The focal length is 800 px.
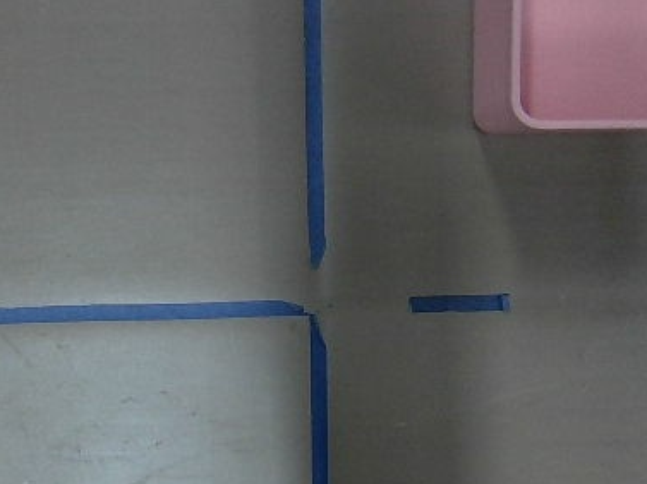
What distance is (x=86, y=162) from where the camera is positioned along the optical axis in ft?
1.556

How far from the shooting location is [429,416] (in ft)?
1.622

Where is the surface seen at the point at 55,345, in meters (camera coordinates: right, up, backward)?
(-0.165, -0.064, -0.476)

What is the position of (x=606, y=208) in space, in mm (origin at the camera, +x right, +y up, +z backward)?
(169, 19, -499)

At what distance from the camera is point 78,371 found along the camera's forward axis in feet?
1.565

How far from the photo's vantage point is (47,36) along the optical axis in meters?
0.471

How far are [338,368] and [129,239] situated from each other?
0.151 metres

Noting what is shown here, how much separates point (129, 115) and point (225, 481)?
0.763 ft

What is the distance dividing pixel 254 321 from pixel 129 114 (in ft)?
0.480

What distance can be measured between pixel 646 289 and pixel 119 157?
1.078ft

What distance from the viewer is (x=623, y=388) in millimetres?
503

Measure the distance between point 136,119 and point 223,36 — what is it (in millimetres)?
71

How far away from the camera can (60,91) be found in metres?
0.472

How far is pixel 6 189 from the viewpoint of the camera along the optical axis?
471 mm

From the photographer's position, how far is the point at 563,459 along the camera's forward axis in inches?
19.74

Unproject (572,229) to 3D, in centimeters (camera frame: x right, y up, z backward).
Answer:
(14.9, 0.7, -49.8)

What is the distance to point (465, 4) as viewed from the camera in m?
0.488

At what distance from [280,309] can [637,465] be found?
0.242m
